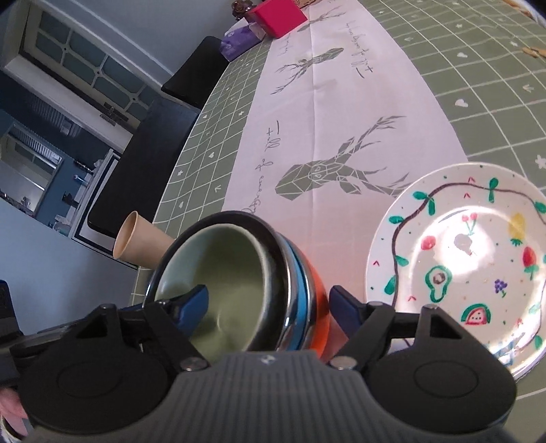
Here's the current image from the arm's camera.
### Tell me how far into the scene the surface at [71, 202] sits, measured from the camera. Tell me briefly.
The surface at [71, 202] is at a depth of 1.72 metres.

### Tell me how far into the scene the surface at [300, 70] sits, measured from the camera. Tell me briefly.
The surface at [300, 70] is at a depth of 0.40 metres.

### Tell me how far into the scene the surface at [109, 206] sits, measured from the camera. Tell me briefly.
The surface at [109, 206] is at a depth of 0.46 metres.

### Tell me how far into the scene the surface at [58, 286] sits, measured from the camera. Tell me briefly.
The surface at [58, 286] is at a depth of 1.14 metres.

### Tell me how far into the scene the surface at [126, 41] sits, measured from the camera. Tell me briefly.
The surface at [126, 41] is at a depth of 0.89 metres.

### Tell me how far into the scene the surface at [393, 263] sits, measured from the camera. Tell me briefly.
The surface at [393, 263] is at a depth of 0.15 metres.

